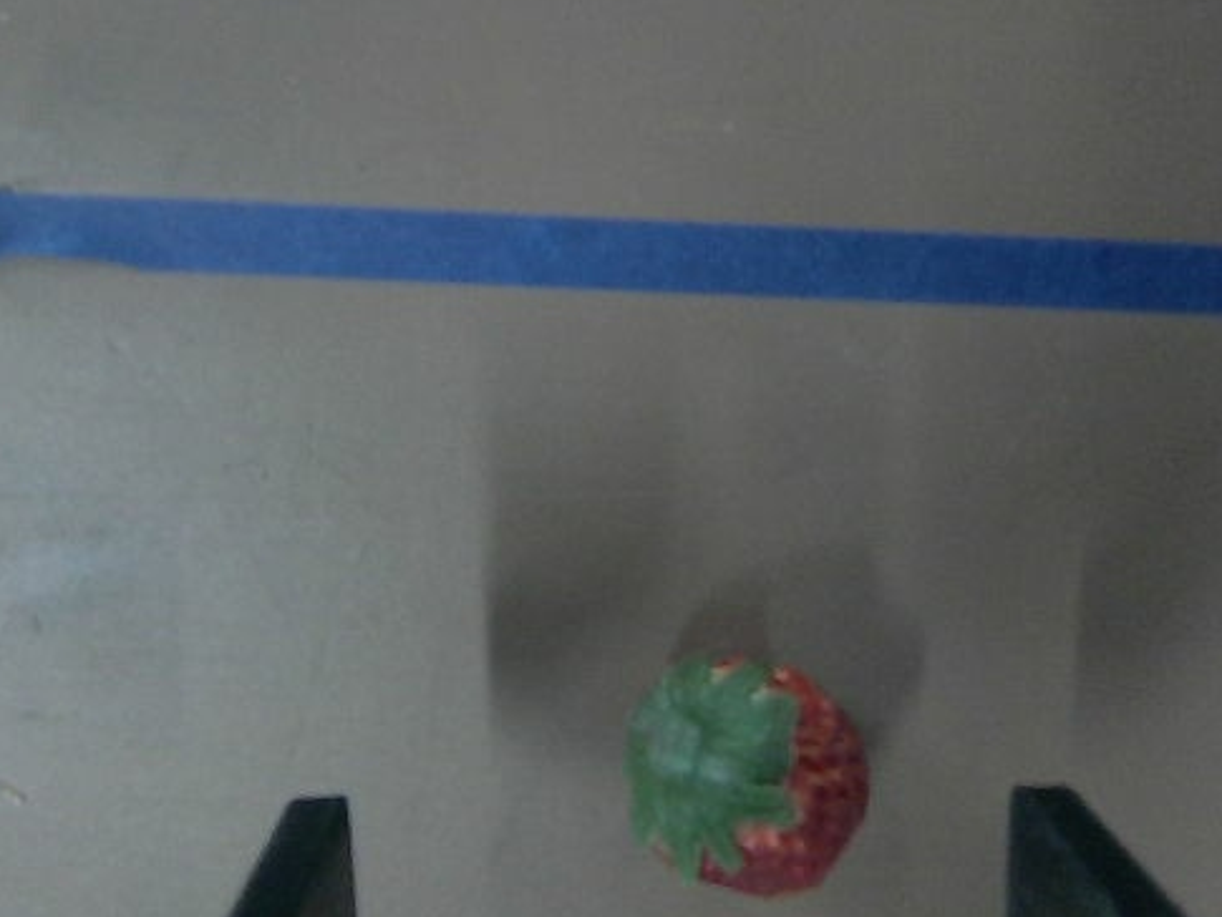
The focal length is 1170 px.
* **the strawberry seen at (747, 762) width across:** 3.2 cm
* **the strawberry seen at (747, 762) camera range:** 14.9 cm
